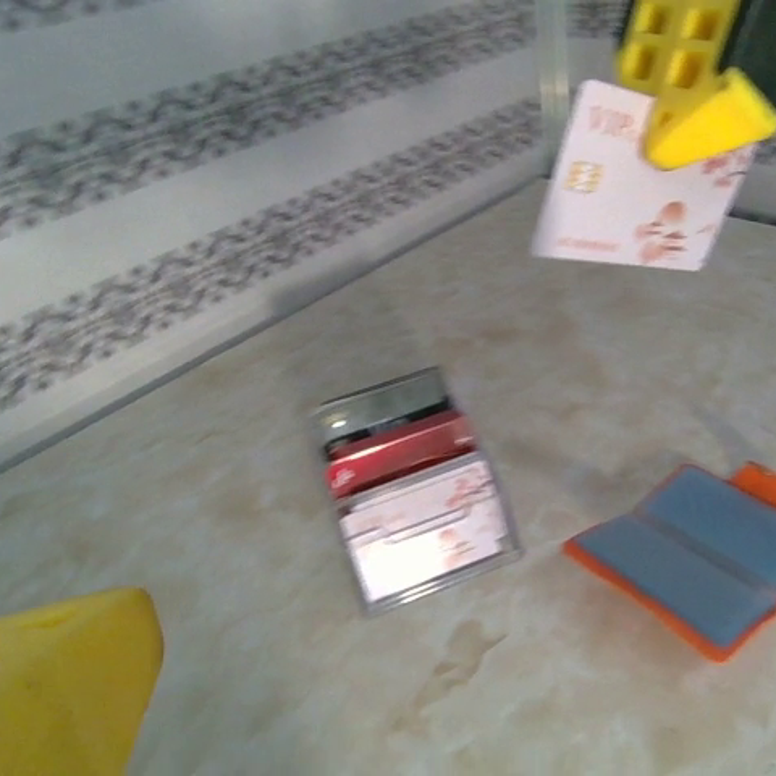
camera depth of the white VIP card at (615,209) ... 21.2 centimeters
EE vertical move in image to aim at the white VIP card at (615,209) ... up
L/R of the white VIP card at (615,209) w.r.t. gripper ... right
